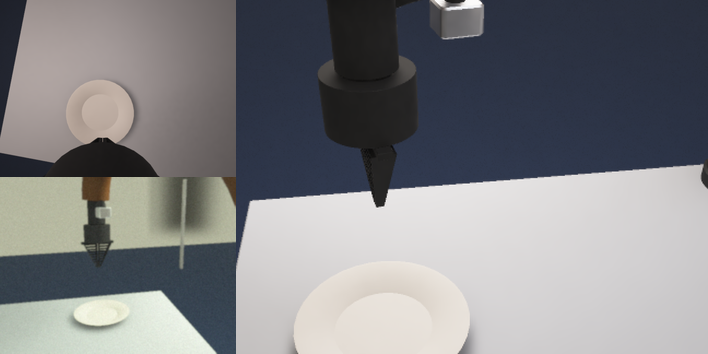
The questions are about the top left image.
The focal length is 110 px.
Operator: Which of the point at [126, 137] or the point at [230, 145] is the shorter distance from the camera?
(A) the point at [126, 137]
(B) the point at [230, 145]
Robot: (A) the point at [126, 137]
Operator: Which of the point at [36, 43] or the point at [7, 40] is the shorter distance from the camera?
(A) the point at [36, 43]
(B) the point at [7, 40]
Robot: (A) the point at [36, 43]
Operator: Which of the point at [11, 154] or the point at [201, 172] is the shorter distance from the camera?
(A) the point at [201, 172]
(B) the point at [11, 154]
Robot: (B) the point at [11, 154]
